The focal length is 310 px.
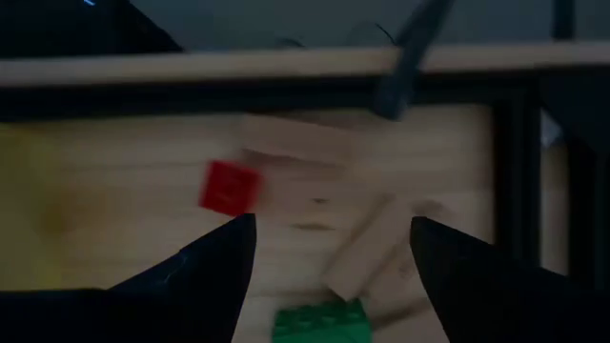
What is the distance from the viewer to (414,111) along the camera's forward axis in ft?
0.706

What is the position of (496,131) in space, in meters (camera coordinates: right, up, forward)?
(0.133, 0.030, 0.216)

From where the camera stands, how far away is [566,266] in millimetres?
218

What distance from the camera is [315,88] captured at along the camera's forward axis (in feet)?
0.654

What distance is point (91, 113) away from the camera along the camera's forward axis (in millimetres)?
195

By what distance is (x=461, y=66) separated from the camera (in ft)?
0.656

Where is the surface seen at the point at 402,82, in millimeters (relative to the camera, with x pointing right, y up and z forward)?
(59, 56, 191)

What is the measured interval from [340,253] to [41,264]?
8.34 inches

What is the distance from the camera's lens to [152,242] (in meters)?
0.219

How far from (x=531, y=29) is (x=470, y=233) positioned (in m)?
0.152

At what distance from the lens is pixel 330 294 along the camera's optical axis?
0.221 metres

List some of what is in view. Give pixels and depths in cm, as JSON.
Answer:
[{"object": "small red brick", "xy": [227, 187], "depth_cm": 19.7}, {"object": "green brick", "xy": [321, 320], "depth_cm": 19.9}]

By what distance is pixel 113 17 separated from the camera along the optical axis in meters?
0.211

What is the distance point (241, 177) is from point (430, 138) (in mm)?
132

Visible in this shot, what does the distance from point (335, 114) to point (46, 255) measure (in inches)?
8.90
